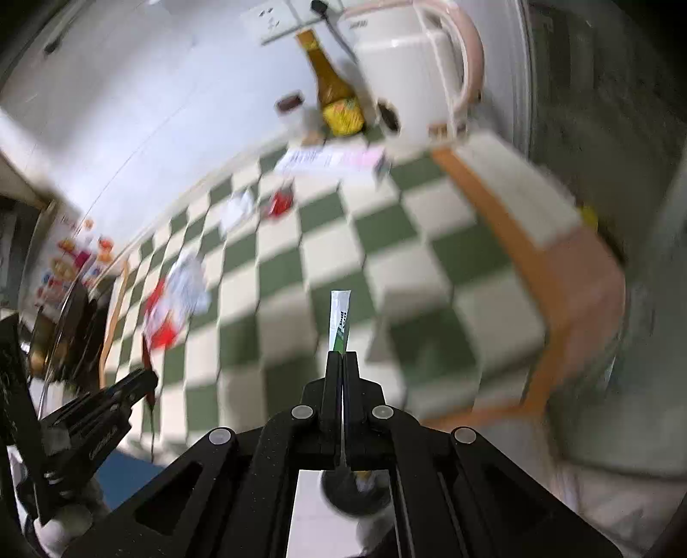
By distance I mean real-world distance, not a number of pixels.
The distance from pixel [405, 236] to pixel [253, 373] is 23.9 cm.
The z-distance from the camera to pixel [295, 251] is 35.5 cm.
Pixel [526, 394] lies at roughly 27.4 cm from the camera.
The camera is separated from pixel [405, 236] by 29.9 cm.
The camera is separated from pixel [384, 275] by 28.6 cm.
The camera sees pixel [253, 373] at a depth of 29.0 cm.
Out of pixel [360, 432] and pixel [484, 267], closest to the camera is pixel [360, 432].
